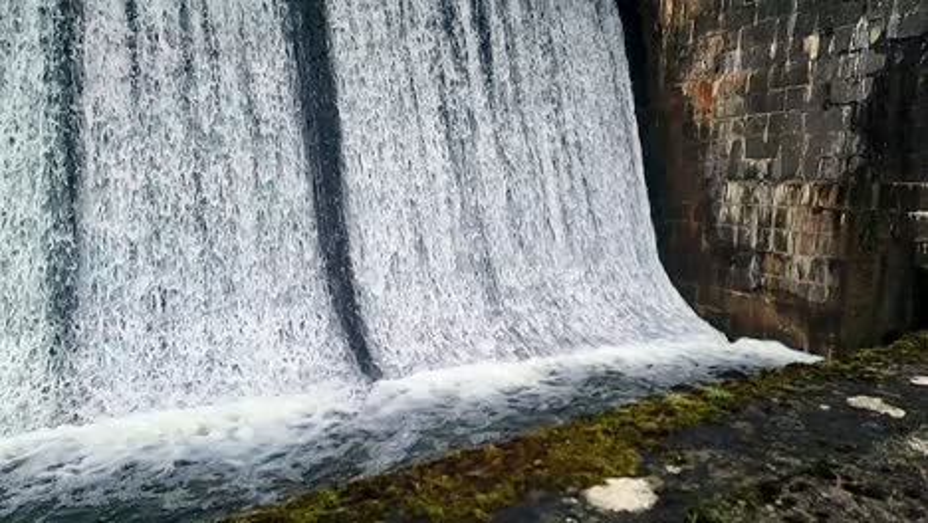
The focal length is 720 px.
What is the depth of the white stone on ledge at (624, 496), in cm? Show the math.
Edge pixels: (582, 495), (657, 495)
True size ≈ 16.8 cm
Size in pixels = 657 - 582 = 75 px
Distance from the camera = focal length · true size / size in pixels = 720 · 16.8 / 75 = 161.3 cm
